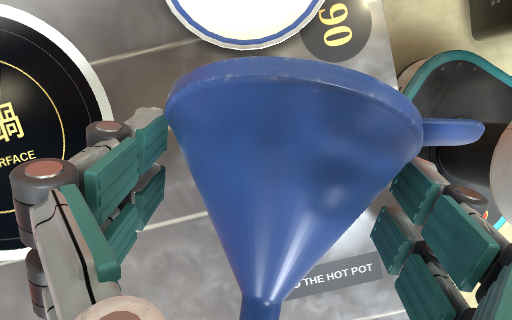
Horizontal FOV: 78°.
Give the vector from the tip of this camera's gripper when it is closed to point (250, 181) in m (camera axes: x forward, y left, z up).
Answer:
(-0.044, 0.012, 0.004)

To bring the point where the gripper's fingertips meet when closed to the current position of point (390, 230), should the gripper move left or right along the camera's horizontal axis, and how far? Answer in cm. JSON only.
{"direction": "right", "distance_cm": 5.1}

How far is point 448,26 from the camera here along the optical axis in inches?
40.44

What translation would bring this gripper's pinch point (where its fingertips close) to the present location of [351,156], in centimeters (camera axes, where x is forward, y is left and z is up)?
(-4.8, -2.0, 1.2)

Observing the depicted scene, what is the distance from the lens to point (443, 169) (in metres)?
0.873

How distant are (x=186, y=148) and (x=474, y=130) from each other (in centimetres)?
10.5

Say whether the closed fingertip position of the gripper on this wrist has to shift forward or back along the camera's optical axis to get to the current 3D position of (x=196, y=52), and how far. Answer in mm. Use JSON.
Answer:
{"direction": "forward", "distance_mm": 172}

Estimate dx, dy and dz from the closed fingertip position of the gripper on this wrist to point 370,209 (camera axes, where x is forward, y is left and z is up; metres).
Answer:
(0.194, -0.114, -0.042)

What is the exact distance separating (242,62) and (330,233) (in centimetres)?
6.7

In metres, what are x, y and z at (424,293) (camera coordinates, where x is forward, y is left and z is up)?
(0.113, -0.060, -0.048)

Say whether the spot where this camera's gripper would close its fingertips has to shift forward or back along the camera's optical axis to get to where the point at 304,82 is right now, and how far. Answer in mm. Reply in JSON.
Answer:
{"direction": "back", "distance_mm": 58}

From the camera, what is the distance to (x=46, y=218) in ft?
0.240

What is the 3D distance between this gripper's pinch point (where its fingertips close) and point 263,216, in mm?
43

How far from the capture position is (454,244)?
103mm

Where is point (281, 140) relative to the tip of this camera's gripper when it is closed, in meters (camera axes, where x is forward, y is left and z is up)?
(-0.051, 0.002, 0.017)

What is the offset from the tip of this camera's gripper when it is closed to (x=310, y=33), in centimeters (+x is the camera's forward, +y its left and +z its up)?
(16.8, -4.5, 13.8)

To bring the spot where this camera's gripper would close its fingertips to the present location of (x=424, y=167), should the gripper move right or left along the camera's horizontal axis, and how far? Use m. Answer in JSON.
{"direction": "right", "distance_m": 0.061}

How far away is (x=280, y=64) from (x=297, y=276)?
76 mm

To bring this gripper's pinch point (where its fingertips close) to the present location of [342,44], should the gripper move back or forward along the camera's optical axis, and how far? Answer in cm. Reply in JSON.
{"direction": "forward", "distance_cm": 17.0}

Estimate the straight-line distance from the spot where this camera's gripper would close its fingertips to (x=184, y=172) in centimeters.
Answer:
20.9
